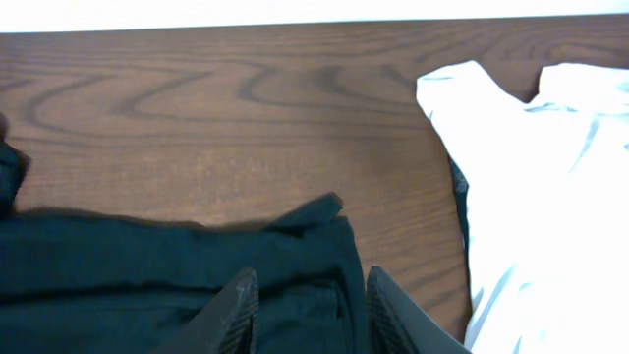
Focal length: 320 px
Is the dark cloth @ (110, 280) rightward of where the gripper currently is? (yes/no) No.
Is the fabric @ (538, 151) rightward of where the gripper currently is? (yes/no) Yes.
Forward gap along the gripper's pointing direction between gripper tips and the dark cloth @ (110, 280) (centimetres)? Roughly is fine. 16cm along the approach axis.
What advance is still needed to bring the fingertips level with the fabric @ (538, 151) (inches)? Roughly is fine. Around 9in forward.
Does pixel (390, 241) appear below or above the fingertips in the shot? In the shot, pixel (390, 241) is above the fingertips.
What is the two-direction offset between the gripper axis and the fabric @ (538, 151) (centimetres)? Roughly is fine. Go 22cm right and 4cm down.
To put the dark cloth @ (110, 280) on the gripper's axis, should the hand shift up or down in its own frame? Shift down.
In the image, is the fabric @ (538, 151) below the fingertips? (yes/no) No.
